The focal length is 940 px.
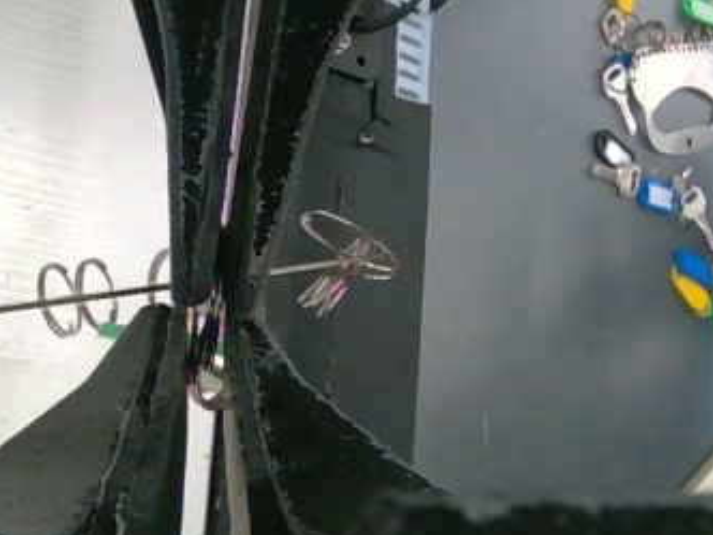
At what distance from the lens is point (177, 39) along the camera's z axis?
0.354 feet

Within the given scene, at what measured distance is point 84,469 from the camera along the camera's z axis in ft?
0.262

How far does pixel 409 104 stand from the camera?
1.778ft

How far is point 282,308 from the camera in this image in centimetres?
46.9

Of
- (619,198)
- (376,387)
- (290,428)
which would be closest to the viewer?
(290,428)

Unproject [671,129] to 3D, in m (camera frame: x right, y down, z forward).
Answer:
(0.233, -0.104, 0.738)

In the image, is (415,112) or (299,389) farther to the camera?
(415,112)

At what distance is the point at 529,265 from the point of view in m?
0.612

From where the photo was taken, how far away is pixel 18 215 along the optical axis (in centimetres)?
37.6

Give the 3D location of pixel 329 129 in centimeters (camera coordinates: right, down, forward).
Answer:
(-1.5, -7.3, 49.8)

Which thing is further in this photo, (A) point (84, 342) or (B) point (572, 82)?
(B) point (572, 82)

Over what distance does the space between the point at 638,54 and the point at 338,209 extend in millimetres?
329

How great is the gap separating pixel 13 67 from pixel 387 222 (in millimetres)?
226

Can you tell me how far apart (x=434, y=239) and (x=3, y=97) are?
10.57 inches

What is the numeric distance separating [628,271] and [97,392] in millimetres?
625

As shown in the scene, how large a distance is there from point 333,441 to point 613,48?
2.152 feet

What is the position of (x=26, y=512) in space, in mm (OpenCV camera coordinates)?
(-24, 18, 67)

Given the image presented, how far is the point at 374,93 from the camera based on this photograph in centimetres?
52.2

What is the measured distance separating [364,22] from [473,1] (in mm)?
114

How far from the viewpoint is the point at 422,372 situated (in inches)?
21.19

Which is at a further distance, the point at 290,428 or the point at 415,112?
the point at 415,112

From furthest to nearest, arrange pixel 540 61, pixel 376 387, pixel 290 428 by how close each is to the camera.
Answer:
pixel 540 61 → pixel 376 387 → pixel 290 428

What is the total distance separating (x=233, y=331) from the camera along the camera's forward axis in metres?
0.127
